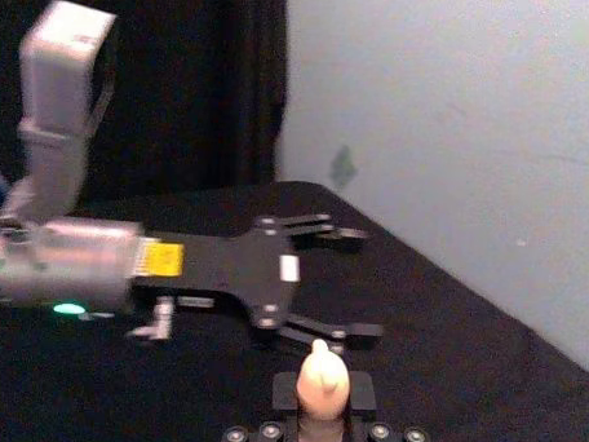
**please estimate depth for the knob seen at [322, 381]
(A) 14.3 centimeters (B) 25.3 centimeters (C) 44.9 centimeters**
A

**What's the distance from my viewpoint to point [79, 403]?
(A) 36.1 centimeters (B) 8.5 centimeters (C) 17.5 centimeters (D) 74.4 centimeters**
A

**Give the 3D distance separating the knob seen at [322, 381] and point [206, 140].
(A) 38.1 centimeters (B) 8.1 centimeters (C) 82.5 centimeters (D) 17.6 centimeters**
C

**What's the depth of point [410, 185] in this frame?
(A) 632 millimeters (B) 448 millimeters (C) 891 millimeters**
A

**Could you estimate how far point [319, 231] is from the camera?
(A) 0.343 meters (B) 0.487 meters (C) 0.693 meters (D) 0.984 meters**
A

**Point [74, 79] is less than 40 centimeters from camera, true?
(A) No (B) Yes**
B

